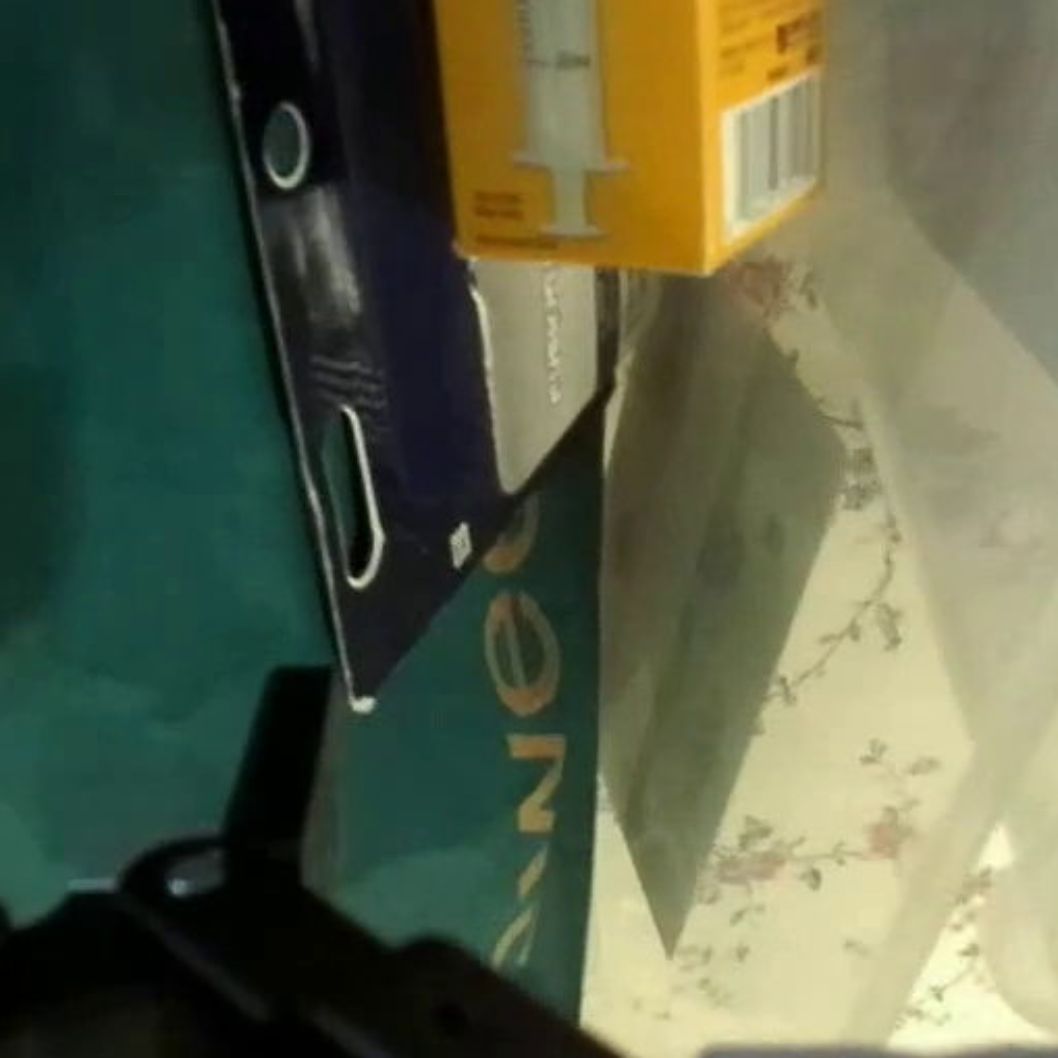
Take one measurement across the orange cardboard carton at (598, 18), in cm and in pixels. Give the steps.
Actual size ≈ 5.8 cm
Edge pixels: (435, 18), (822, 18)
Size in pixels = 822 - 435 = 387 px
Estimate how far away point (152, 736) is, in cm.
21.6
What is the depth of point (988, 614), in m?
0.239
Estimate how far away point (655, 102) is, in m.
0.206
